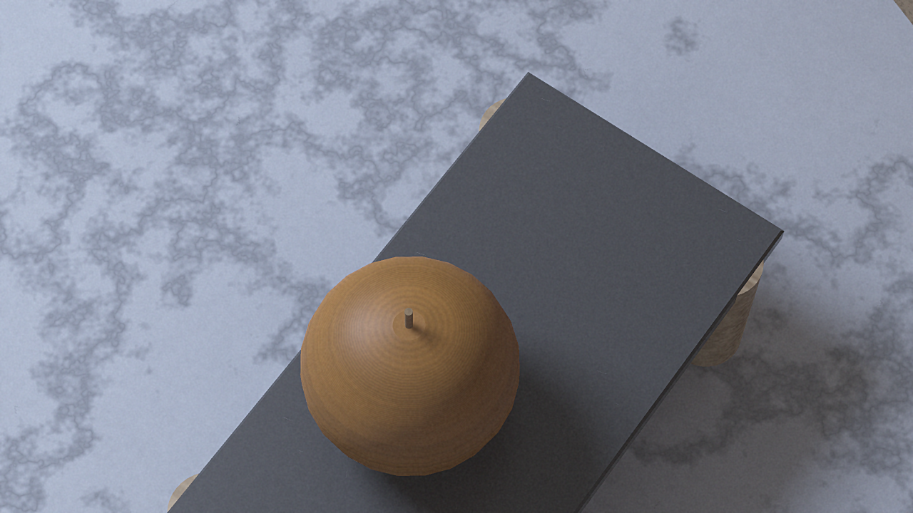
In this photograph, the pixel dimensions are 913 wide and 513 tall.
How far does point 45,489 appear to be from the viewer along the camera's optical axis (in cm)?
78.3

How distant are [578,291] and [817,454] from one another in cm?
11.4

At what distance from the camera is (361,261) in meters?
0.822

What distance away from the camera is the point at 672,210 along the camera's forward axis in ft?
2.501

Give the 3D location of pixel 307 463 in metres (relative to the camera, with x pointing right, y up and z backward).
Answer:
(-0.049, -0.068, -0.721)

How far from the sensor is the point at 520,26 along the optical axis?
0.867m

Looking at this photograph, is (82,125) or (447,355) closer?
(447,355)

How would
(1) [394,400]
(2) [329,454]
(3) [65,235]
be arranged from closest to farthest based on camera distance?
(1) [394,400], (2) [329,454], (3) [65,235]

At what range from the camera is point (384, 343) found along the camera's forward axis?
671 millimetres

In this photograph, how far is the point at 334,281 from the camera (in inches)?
32.23

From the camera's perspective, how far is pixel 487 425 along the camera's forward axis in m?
0.685

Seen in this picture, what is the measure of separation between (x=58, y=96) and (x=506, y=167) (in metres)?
0.193

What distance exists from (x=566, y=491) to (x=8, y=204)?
0.831ft

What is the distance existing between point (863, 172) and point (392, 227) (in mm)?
181

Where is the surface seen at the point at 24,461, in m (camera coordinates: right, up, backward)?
(-0.154, -0.073, -0.787)

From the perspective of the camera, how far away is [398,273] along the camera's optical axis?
68.5 centimetres

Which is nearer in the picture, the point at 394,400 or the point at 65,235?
the point at 394,400

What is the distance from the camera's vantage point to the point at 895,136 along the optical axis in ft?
2.779

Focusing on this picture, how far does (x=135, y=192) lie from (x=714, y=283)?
0.747 ft

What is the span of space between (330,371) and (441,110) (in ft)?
0.653

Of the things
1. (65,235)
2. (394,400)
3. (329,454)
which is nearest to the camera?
(394,400)

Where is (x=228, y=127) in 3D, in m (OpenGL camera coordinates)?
(-0.087, 0.049, -0.846)
